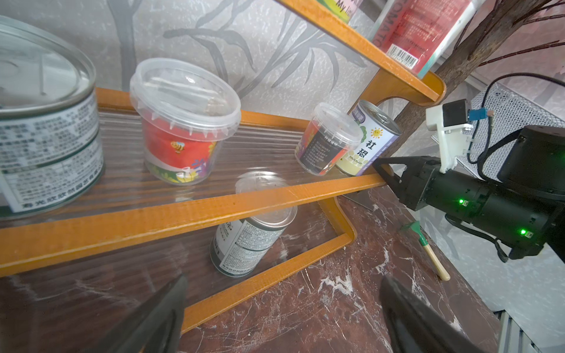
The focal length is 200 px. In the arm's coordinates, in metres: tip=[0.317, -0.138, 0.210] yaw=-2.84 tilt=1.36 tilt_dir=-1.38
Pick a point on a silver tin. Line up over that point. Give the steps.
Silver tin: at (51, 159)
Spot straight below the gripper: below the image
Gap right in the image ≈ -0.124 m
Gap up in the image ≈ 0.044 m
Image right, in the arm's axes = (cos(yaw), sin(yaw)) = (cos(-2.84), sin(-2.84)) = (-0.955, -0.297)
Image up, in the arm's axes = (-sin(yaw), cos(yaw)) = (0.297, -0.955)
Move = gap right · image right + gap up · image up = -0.124 · (-0.955, -0.297) + 0.044 · (0.297, -0.955) = (0.131, -0.005) m
New position = tip + move = (0.317, -0.138) + (0.131, -0.005) = (0.448, -0.143) m
Distance to move = √(0.131² + (-0.005)²) = 0.131 m
Lined up before moving (within 0.02 m)? 0.131 ≥ 0.02, so no
